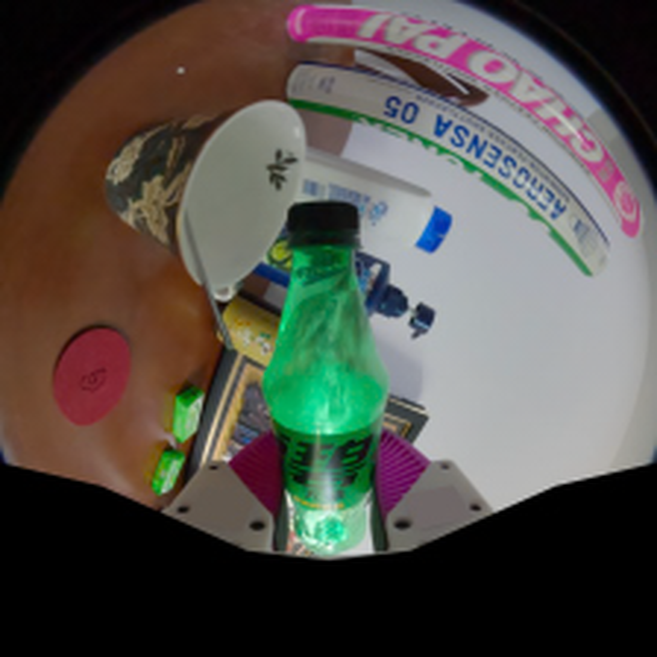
Between the surface at (505, 459) and the surface at (206, 174), the one lying at greater depth is the surface at (505, 459).
Seen from the camera, of the surface at (250, 162) and the surface at (435, 479) the further one is the surface at (250, 162).
Given the surface at (318, 476) and the surface at (180, 300), the farther one from the lens is the surface at (180, 300).
The surface at (461, 514) appears at a camera distance of 6.1cm.
